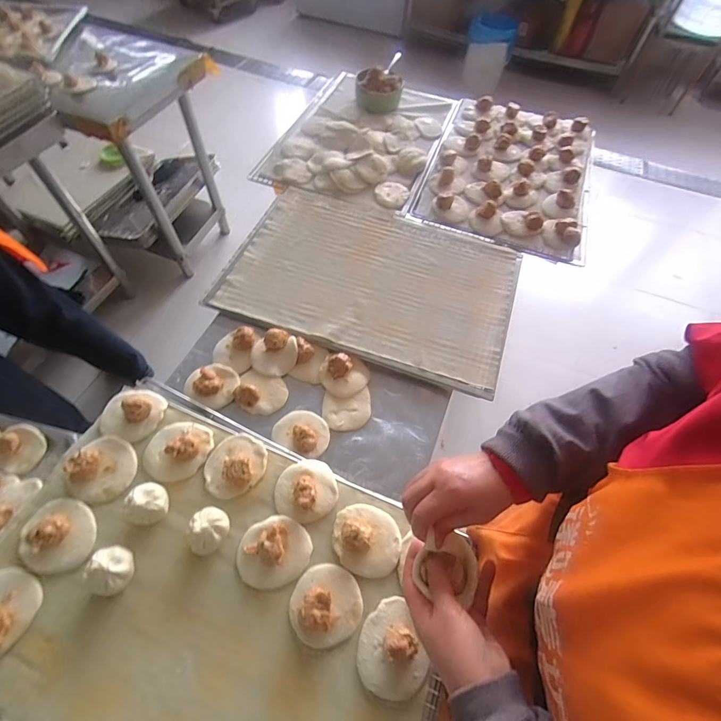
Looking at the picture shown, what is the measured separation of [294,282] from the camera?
0.81 m

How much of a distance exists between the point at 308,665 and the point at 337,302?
23.38 inches

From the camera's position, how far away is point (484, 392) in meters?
0.69

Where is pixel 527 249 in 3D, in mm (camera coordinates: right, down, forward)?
(406, -271, 916)

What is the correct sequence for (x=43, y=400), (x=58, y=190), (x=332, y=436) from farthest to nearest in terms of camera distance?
(x=58, y=190), (x=43, y=400), (x=332, y=436)

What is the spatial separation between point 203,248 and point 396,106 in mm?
1202

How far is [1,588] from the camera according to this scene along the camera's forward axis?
476 mm

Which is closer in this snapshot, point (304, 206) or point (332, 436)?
point (332, 436)

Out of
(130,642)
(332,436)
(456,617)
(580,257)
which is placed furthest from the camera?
(580,257)

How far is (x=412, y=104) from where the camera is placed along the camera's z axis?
1.20 meters

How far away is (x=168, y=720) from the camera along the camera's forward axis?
42.7 centimetres

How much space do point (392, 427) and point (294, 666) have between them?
1.165ft

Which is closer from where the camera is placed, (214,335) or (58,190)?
(214,335)

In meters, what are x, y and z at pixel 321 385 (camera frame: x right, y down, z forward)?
(-0.071, 0.047, 0.697)

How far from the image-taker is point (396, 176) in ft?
3.38

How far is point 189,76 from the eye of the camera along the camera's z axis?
129.9 cm

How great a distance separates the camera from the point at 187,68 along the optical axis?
1282 mm

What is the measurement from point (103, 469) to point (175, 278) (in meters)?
1.40

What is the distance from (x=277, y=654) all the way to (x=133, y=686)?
16.6cm

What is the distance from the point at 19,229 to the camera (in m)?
1.58

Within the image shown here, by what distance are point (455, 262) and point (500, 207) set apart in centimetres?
23.1

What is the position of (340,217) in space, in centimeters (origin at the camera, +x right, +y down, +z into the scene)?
(-5.0, -35.2, 92.7)
